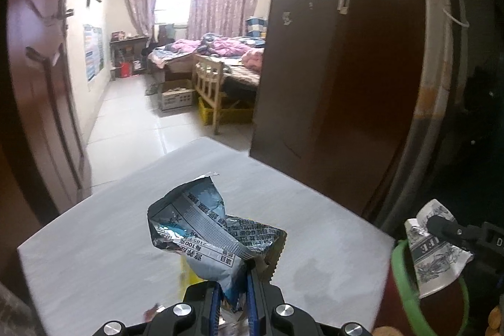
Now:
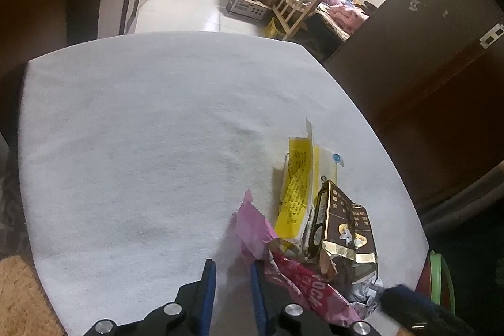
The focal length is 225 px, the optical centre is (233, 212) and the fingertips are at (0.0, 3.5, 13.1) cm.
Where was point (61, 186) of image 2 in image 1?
[69, 324]
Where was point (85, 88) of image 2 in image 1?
[61, 262]
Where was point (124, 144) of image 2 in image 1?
[98, 291]
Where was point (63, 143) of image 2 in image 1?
[62, 300]
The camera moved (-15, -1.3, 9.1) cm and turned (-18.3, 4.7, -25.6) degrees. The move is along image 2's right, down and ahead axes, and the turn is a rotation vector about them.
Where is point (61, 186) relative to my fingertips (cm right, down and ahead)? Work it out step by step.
Match in image 1: (69, 324)
Lens distortion: too large to triangulate
Depth ≈ 13.1 cm
Right of the camera ≈ -12.9 cm
Down from the camera ≈ -1.9 cm
From the fingertips = (right, down, depth) − fingertips = (-12.9, -1.9, 13.1) − (0.0, 3.5, 13.1) = (-12.9, -5.4, 0.0) cm
Between the fingers? no
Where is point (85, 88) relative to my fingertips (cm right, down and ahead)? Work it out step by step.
Match in image 1: (61, 262)
Lens distortion: too large to triangulate
Depth ≈ 16.2 cm
Right of the camera ≈ -14.9 cm
Down from the camera ≈ -12.3 cm
From the fingertips = (right, down, depth) − fingertips = (-14.9, -12.3, 16.2) − (0.0, 3.5, 13.1) = (-14.9, -15.8, 3.1) cm
Between the fingers? no
